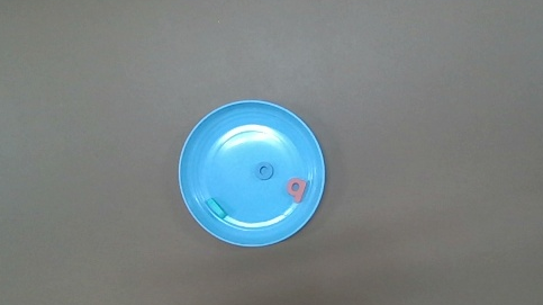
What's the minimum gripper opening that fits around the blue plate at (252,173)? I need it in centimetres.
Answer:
About 19.6cm
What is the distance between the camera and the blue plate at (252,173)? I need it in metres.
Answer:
About 0.603m
